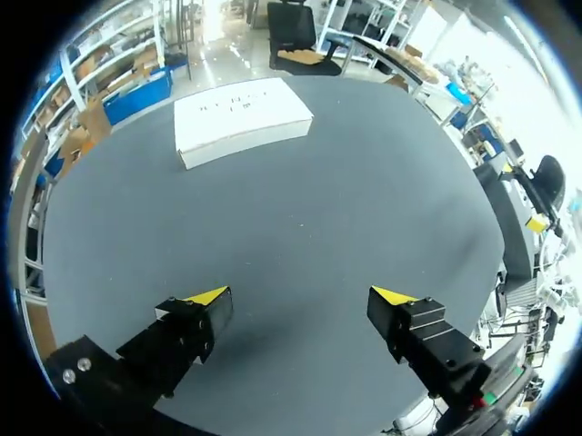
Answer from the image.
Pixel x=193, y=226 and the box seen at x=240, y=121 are 16.1 cm apart.
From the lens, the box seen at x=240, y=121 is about 23.9 cm away.
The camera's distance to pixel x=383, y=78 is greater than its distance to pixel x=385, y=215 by 199.3 cm.
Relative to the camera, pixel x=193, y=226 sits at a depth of 21.0 cm.
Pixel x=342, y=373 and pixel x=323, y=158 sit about 30.4 cm from each other.
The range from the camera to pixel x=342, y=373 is 17.6 cm.
